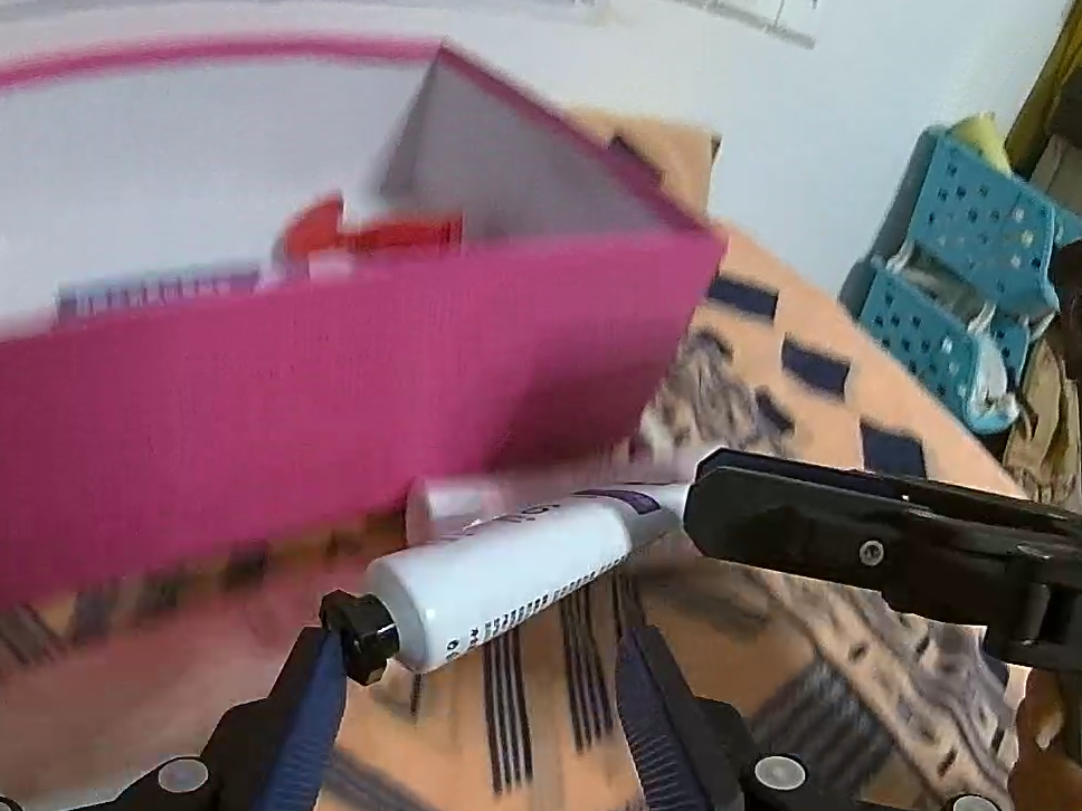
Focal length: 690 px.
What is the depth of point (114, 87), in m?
0.274
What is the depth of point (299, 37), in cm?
31.1
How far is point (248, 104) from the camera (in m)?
0.321
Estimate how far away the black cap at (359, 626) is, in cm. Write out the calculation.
Real span ≈ 1.6 cm
Edges: (343, 593), (383, 674)
Span in the image = √((383 - 343)² + (674 - 593)²) = 90 px
Distance from the camera = focal length · real span / span in the image = 690 · 1.6 / 90 = 12.3 cm
